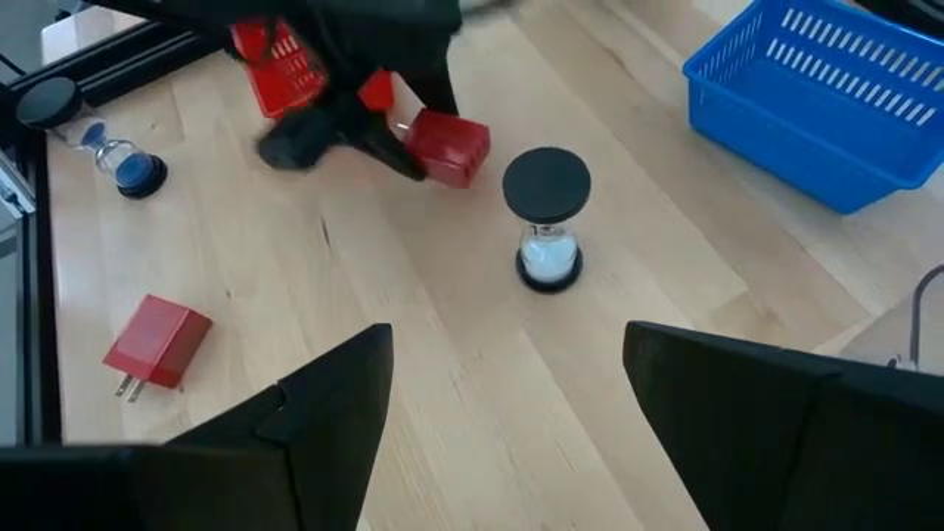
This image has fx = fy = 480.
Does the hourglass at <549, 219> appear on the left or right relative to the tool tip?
right
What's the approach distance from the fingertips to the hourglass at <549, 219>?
around 6in
